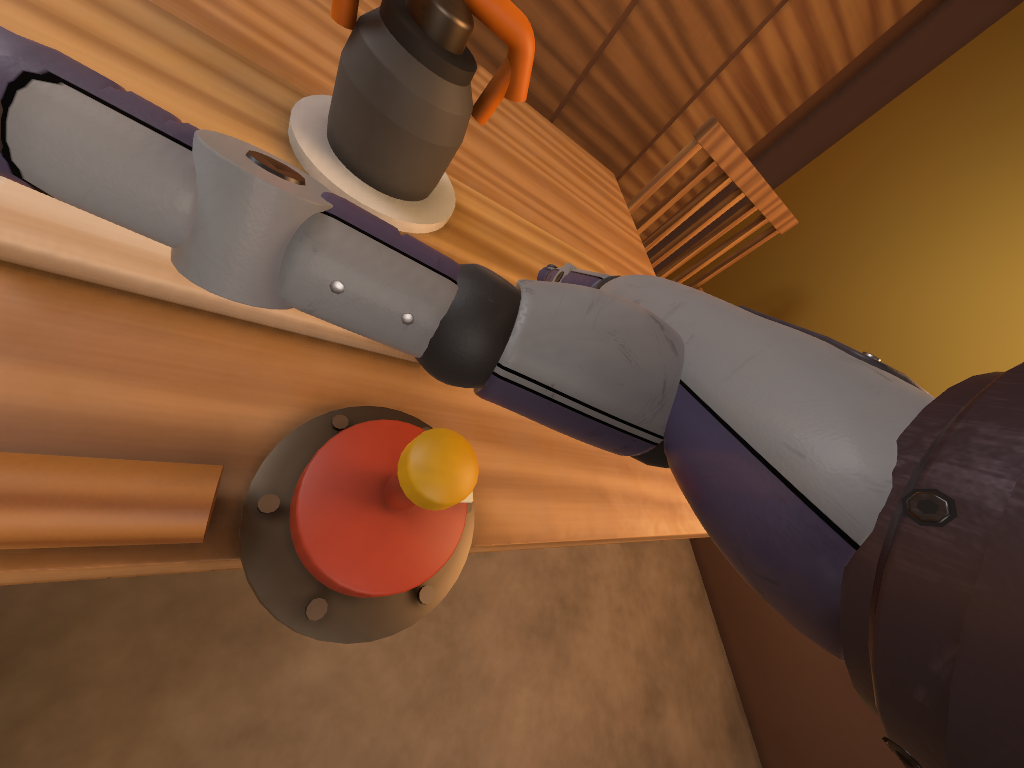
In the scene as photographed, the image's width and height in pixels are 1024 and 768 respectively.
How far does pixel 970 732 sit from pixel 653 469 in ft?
1.81

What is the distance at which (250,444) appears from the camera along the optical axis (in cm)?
25.8

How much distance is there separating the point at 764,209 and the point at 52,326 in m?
1.63

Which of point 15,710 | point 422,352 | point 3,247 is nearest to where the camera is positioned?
point 422,352

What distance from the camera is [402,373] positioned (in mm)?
360

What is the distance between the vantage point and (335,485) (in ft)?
0.76

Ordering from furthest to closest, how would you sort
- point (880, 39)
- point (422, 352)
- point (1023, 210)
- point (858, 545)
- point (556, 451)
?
point (880, 39)
point (1023, 210)
point (556, 451)
point (422, 352)
point (858, 545)

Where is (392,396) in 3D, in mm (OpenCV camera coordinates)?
(-113, 12, 342)

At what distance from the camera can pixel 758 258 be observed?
1.79 m

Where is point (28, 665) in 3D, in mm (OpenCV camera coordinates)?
(-803, 467, 600)

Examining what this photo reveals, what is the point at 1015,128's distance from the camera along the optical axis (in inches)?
47.67

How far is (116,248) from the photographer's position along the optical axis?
0.24m

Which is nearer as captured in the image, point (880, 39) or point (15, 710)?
point (15, 710)

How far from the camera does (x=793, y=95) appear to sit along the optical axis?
1.71m

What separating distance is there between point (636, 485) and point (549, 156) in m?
0.81

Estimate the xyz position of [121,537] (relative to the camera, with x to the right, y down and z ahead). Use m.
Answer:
(-0.197, 0.077, 0.182)

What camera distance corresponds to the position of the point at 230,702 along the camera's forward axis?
71.0cm

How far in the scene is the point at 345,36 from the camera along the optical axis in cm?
58.4

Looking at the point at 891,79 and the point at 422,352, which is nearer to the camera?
the point at 422,352

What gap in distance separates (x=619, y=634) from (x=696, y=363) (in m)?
1.60

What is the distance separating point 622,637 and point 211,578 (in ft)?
4.25

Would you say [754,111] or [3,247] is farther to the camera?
[754,111]

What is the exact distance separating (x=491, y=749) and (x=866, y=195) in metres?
2.37
